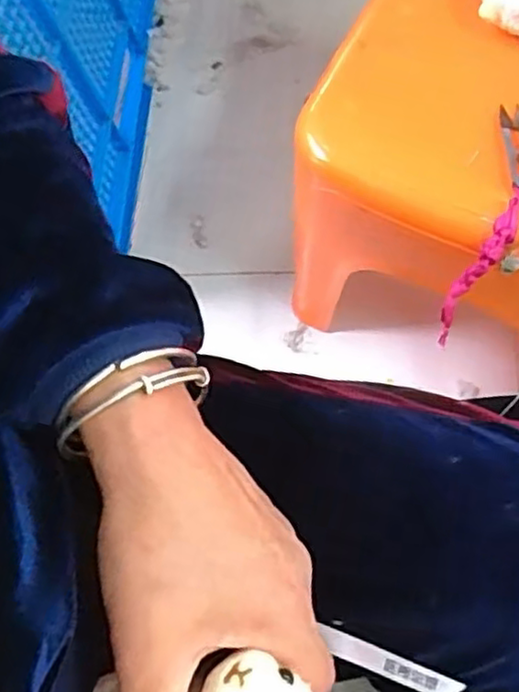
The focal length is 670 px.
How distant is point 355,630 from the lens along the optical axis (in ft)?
1.079

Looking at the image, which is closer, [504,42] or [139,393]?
[139,393]

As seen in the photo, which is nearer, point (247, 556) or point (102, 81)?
point (247, 556)

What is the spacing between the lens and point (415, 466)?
318 millimetres

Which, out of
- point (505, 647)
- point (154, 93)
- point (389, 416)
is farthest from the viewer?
point (154, 93)

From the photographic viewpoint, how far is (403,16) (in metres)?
0.551

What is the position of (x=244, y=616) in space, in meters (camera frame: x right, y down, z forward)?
(-0.004, 0.100, 0.271)

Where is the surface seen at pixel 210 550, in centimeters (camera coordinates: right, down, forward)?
(-1.7, 7.6, 27.1)

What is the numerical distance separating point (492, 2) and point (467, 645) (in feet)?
1.652

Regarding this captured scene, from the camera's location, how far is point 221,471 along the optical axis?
0.293 m

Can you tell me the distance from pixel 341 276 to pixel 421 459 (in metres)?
0.364

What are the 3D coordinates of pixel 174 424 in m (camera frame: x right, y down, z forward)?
(-0.033, 0.031, 0.288)

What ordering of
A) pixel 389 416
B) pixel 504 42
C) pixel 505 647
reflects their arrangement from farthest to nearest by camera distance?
pixel 504 42, pixel 389 416, pixel 505 647

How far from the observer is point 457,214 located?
1.604ft

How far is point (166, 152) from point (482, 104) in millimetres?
545

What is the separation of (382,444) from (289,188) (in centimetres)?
63.3

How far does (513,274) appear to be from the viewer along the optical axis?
496 millimetres

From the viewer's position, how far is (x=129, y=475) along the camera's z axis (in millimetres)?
273

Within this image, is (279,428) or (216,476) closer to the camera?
(216,476)

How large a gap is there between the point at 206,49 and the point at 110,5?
17.3 cm

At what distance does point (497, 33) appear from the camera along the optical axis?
1.828 ft

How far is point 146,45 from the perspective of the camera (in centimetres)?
95.7

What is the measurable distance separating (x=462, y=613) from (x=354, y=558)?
53mm
